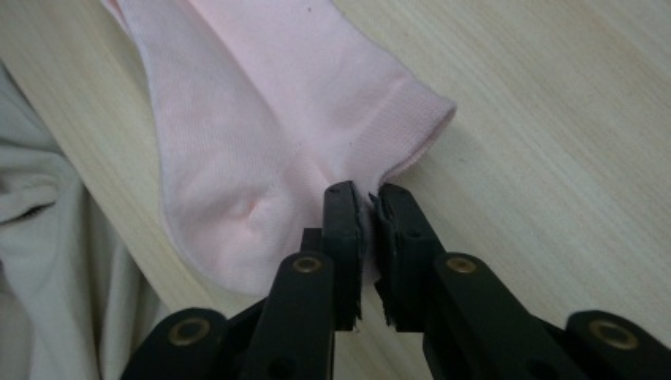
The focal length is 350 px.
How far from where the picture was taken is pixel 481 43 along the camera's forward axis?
127 mm

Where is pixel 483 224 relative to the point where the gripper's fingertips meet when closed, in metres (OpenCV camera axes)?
(0.042, 0.005, 0.006)

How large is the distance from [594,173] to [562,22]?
0.057 meters

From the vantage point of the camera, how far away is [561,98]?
122 millimetres

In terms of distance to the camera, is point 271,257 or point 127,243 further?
point 127,243

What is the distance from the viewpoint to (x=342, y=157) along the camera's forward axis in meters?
0.100

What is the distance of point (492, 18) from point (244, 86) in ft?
0.313

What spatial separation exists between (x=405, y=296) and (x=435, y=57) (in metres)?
0.092

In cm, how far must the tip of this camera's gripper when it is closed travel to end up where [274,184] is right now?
3.0

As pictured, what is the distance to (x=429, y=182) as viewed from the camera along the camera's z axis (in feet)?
0.399

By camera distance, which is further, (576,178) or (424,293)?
(576,178)

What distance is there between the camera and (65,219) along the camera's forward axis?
0.532 feet

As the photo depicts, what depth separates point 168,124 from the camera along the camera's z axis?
10.0 centimetres

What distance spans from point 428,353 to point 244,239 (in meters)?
0.058

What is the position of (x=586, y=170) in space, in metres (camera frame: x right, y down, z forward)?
(0.087, -0.007, 0.118)

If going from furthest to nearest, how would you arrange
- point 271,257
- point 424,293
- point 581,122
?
point 581,122 > point 271,257 > point 424,293

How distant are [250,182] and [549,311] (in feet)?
0.345

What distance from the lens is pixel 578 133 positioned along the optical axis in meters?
0.120

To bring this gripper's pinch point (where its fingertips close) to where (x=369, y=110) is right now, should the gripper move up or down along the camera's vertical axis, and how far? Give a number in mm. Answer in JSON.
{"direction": "up", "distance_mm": 30}

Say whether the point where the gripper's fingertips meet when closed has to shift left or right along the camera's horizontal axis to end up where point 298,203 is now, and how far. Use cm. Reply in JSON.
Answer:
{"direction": "left", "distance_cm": 1.9}

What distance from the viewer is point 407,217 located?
0.081 m

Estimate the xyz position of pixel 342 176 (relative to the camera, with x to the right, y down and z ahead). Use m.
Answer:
(0.002, -0.004, 0.100)

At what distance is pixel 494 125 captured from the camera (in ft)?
0.402

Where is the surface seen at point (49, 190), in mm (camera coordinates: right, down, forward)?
(-147, 1, 176)

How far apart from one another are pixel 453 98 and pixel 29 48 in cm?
17.3

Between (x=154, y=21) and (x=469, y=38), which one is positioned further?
(x=469, y=38)

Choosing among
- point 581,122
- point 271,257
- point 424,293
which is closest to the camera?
point 424,293
